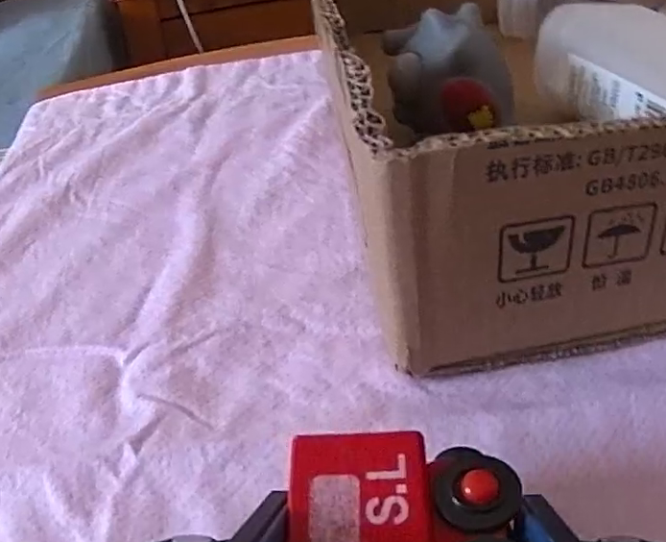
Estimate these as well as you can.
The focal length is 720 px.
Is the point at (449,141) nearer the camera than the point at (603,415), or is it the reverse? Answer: the point at (449,141)
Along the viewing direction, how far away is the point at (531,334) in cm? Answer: 19.8 cm
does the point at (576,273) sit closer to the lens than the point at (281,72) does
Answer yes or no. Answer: yes
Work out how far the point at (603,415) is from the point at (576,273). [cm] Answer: 4.1 cm
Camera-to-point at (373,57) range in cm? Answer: 35.5 cm
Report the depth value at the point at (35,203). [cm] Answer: 30.9 cm
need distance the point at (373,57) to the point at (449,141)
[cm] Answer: 21.3 cm
